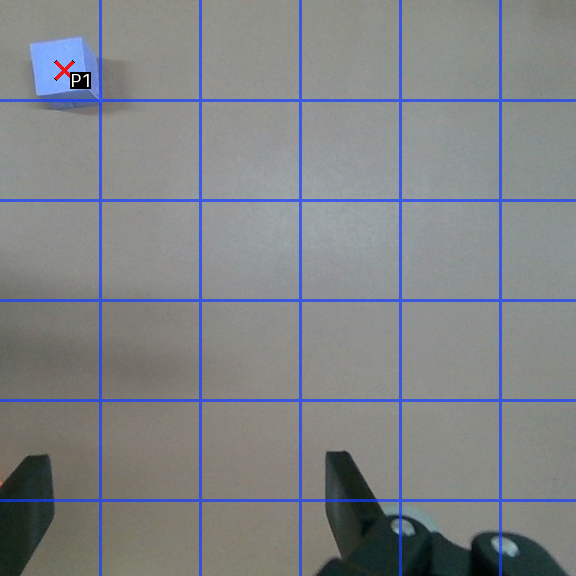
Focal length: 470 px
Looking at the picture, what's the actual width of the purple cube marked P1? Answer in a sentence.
The purple cube marked P1 has a width of 7.8 cm.
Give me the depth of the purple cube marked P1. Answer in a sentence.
Looking through the camera, the purple cube marked P1 is about 54.3 cm away.
